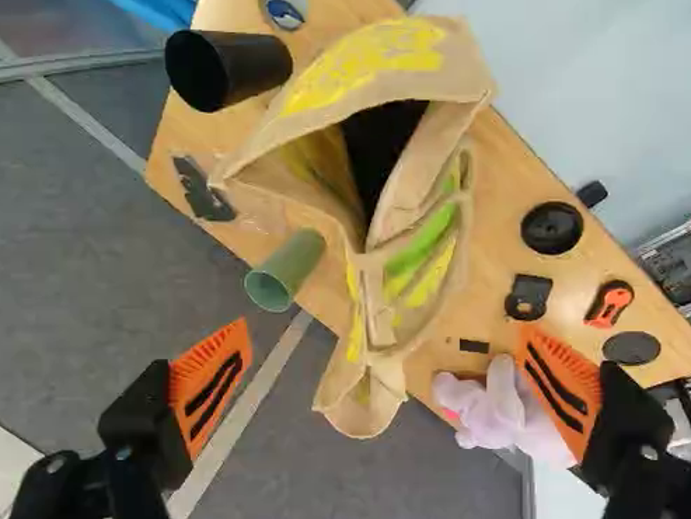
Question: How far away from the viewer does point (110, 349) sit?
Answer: 631 millimeters.

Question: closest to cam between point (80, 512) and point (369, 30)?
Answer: Point (80, 512).

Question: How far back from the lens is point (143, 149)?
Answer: 904 millimeters.

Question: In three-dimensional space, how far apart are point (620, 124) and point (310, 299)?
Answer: 1073 millimeters.

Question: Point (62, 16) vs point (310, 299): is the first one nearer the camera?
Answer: No.

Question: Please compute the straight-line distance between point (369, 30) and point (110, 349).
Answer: 657 millimeters.

